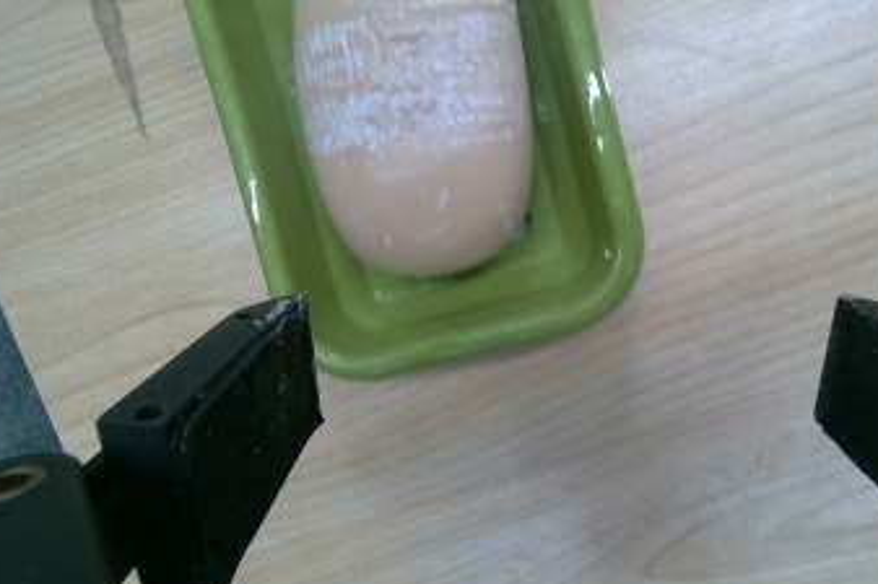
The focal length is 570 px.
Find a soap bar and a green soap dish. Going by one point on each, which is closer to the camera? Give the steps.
Soap bar: pixel (411, 79), depth ≈ 12.3 cm
Green soap dish: pixel (396, 325), depth ≈ 15.4 cm
Compare the depths: 12.3 < 15.4
Closer: soap bar
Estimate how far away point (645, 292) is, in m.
0.166
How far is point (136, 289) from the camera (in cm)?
18.1
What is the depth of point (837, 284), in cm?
16.1
